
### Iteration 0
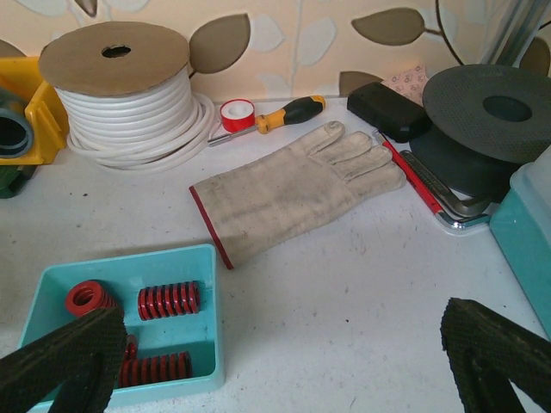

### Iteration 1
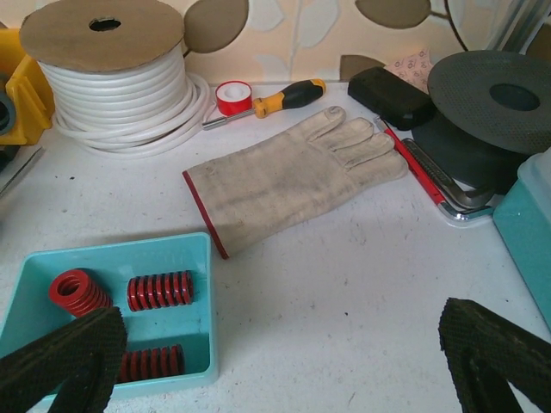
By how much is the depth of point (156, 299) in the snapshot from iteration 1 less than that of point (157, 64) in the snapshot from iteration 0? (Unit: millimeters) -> 106 mm.
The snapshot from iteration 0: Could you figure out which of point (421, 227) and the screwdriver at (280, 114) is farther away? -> The screwdriver at (280, 114).
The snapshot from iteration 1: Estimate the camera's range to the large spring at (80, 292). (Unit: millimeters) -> 258 mm.
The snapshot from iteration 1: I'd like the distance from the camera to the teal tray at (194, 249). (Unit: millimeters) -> 281 mm.
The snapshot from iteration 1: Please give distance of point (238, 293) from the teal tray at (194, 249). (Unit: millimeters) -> 65 mm.
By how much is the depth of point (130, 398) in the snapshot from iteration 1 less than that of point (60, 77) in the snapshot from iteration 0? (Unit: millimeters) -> 107 mm.
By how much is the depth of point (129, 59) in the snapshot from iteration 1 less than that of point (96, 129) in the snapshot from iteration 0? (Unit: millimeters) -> 58 mm.
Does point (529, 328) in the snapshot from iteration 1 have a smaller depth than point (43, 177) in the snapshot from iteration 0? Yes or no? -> Yes.
